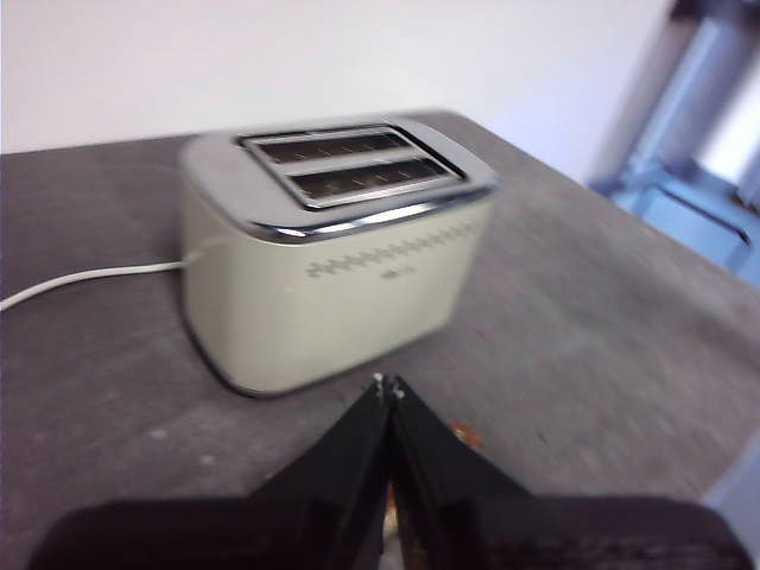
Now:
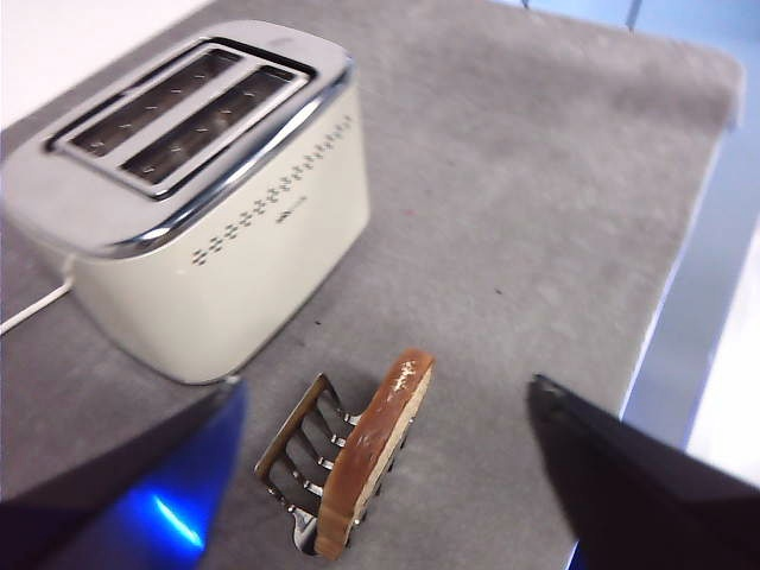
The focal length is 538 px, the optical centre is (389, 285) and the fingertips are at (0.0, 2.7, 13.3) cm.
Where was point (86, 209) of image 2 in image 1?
[249, 193]
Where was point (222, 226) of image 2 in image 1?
[342, 253]
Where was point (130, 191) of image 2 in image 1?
[287, 196]
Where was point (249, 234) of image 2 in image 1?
[359, 274]
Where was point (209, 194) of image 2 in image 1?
[348, 223]
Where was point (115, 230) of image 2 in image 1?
[264, 216]
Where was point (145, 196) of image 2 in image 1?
[298, 203]
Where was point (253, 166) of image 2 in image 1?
[390, 220]
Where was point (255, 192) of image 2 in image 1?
[380, 242]
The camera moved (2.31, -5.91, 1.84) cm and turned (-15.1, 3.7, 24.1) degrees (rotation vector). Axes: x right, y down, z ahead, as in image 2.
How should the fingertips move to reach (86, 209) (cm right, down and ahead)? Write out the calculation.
Same point in image 1: (249, 193)
Lens distortion: small
Without the rotation = (249, 193) rotated by (15.1, -3.7, -24.1) degrees = (142, 119)
Parallax in y = 119 - 209 = -90 px
Pixels from centre = 119 - 285 = -166 px
Depth = (focal length * move down - pixels from centre * move ahead) / parallax = (538 * (-5.91) - (-166) * 1.84) / (-90) = (-3179.58 - (-305.44)) / (-90) = -2874.14 / (-90) = 31.9 cm
Right of the camera = (x - centre x) * depth / focal length = (86 - 389) * 31.9 / 538 = -18.0 cm
Down from the camera = (y - centre y) * depth / focal length = (209 - 285) * 31.9 / 538 = -4.5 cm
From the fingertips = (right, down, depth) - fingertips = (-18.0, -4.5, 31.9) - (0.0, 2.7, 13.3) = (-18.0, -7.2, 18.6) cm
Between the fingers? no
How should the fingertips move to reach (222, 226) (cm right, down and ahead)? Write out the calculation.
Same point in image 1: (342, 253)
Lens distortion: small
Without the rotation = (342, 253) rotated by (15.1, -3.7, -24.1) degrees = (264, 140)
Parallax in y = 140 - 226 = -86 px
Pixels from centre = 140 - 285 = -145 px
Depth = (focal length * move down - pixels from centre * move ahead) / parallax = (538 * (-5.91) - (-145) * 1.84) / (-86) = (-3179.58 - (-266.8)) / (-86) = -2912.78 / (-86) = 33.9 cm
Right of the camera = (x - centre x) * depth / focal length = (222 - 389) * 33.9 / 538 = -10.5 cm
Down from the camera = (y - centre y) * depth / focal length = (226 - 285) * 33.9 / 538 = -3.7 cm
From the fingertips = (right, down, depth) - fingertips = (-10.5, -3.7, 33.9) - (0.0, 2.7, 13.3) = (-10.5, -6.4, 20.6) cm
Between the fingers? no
